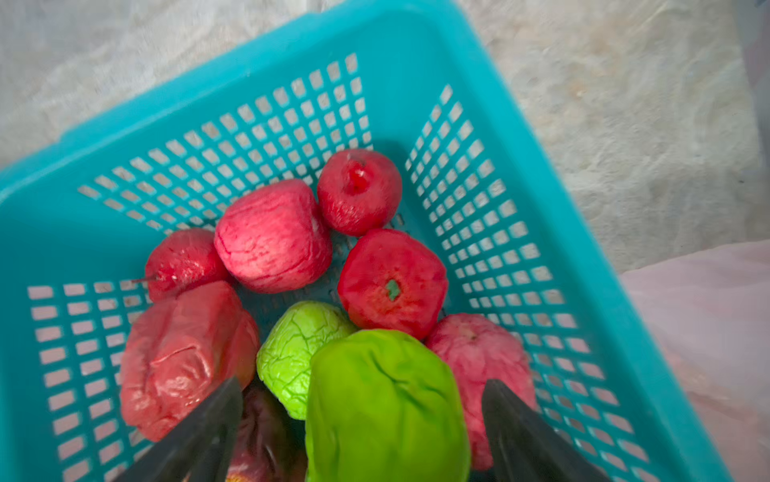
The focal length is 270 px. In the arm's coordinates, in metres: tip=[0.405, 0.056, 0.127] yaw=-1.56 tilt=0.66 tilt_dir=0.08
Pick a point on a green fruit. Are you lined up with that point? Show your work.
Green fruit: pixel (386, 422)
Spot straight below the gripper: (370, 395)
Offset right in the image ≈ 0.005 m
Offset up in the image ≈ -0.006 m
Image right, in the arm's axes = (cos(yaw), sin(yaw)) = (cos(-1.56), sin(-1.56)) = (0.011, -1.000)
Image up, in the arm's axes = (-sin(yaw), cos(yaw)) = (1.000, 0.011)
Move = offset right * image right + offset up * image up = 0.005 * (0.011, -1.000) + (-0.006) * (1.000, 0.011) = (-0.006, -0.005) m
Target = tip + move = (0.405, 0.056) + (-0.006, -0.005) = (0.399, 0.051) m
Length of the move = sqrt((-0.006)^2 + (-0.005)^2) = 0.008 m
Lined up (within 0.02 m)? 0.008 < 0.02, so yes
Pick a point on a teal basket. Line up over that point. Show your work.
Teal basket: pixel (375, 74)
Spot straight below the gripper: (370, 395)
Offset right in the image ≈ 0.000 m
Offset up in the image ≈ 0.150 m
Image right, in the arm's axes = (cos(yaw), sin(yaw)) = (cos(-1.56), sin(-1.56)) = (0.011, -1.000)
Image up, in the arm's axes = (-sin(yaw), cos(yaw)) = (1.000, 0.011)
Move = offset right * image right + offset up * image up = 0.000 * (0.011, -1.000) + 0.150 * (1.000, 0.011) = (0.150, 0.002) m
Target = tip + move = (0.405, 0.056) + (0.150, 0.002) = (0.555, 0.058) m
Length of the move = sqrt(0.150^2 + 0.002^2) = 0.150 m
Lined up before the move (within 0.02 m)? 0.150 >= 0.02, so no
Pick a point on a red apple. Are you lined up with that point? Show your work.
Red apple: pixel (274, 242)
Spot straight below the gripper: (370, 395)
Offset right in the image ≈ -0.061 m
Offset up in the image ≈ 0.062 m
Image right, in the arm's axes = (cos(yaw), sin(yaw)) = (cos(-1.56), sin(-1.56)) = (0.011, -1.000)
Image up, in the arm's axes = (-sin(yaw), cos(yaw)) = (1.000, 0.011)
Move = offset right * image right + offset up * image up = -0.061 * (0.011, -1.000) + 0.062 * (1.000, 0.011) = (0.061, 0.062) m
Target = tip + move = (0.405, 0.056) + (0.061, 0.062) = (0.466, 0.118) m
Length of the move = sqrt(0.061^2 + 0.062^2) = 0.087 m
Lined up (within 0.02 m)? 0.087 >= 0.02, so no
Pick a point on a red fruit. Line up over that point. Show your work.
Red fruit: pixel (359, 181)
Spot straight below the gripper: (370, 395)
Offset right in the image ≈ -0.012 m
Offset up in the image ≈ 0.101 m
Image right, in the arm's axes = (cos(yaw), sin(yaw)) = (cos(-1.56), sin(-1.56)) = (0.011, -1.000)
Image up, in the arm's axes = (-sin(yaw), cos(yaw)) = (1.000, 0.011)
Move = offset right * image right + offset up * image up = -0.012 * (0.011, -1.000) + 0.101 * (1.000, 0.011) = (0.101, 0.013) m
Target = tip + move = (0.405, 0.056) + (0.101, 0.013) = (0.506, 0.069) m
Length of the move = sqrt(0.101^2 + 0.013^2) = 0.102 m
Lined up before the move (within 0.02 m)? 0.102 >= 0.02, so no
